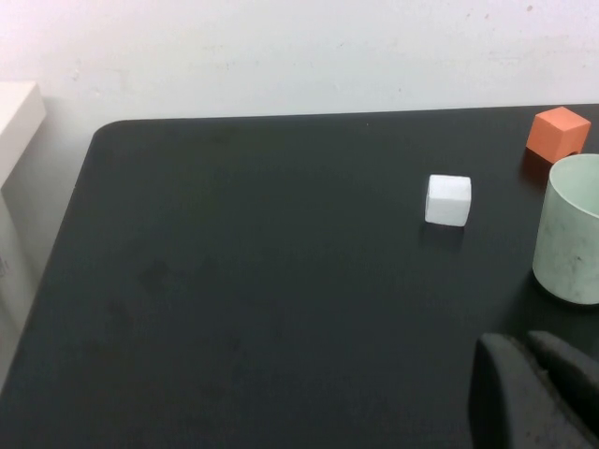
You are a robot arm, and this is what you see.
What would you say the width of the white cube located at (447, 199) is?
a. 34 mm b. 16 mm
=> a
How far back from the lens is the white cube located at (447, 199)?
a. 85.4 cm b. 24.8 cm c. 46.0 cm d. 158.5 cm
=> c
